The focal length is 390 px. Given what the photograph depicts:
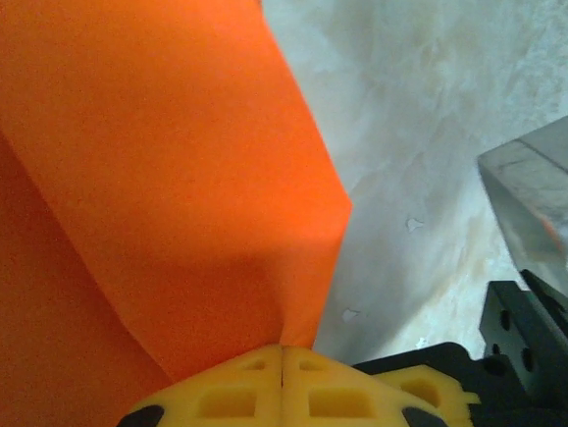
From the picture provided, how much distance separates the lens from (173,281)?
0.07m

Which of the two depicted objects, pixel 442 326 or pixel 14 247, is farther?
pixel 442 326

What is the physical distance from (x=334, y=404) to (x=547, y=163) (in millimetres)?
62

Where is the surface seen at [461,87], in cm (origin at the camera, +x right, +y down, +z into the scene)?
(8.2, -5.8, 18.0)

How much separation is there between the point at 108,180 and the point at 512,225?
0.276 feet

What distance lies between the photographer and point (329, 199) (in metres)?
0.09

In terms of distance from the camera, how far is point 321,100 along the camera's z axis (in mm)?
108

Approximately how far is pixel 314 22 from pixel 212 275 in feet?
0.23

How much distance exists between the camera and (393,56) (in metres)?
0.13

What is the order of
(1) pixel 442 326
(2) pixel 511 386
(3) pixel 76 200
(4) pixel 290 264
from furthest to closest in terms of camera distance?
1. (1) pixel 442 326
2. (2) pixel 511 386
3. (4) pixel 290 264
4. (3) pixel 76 200

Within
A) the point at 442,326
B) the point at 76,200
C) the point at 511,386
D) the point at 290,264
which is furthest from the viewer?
the point at 442,326

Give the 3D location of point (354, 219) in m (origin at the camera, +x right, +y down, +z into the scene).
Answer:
(0.024, 0.002, 0.132)

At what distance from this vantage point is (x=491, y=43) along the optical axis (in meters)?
0.20

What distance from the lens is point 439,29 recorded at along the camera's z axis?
154 mm

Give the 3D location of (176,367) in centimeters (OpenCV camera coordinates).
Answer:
(-2.0, 2.9, 7.1)

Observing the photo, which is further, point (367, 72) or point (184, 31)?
point (367, 72)

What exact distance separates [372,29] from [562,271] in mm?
88

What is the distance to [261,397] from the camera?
67 millimetres

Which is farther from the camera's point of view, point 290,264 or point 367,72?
point 367,72

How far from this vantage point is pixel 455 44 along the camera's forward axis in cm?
16.7

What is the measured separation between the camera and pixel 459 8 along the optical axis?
163 millimetres

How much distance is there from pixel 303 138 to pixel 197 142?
24 millimetres

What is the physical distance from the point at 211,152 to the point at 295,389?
0.04m
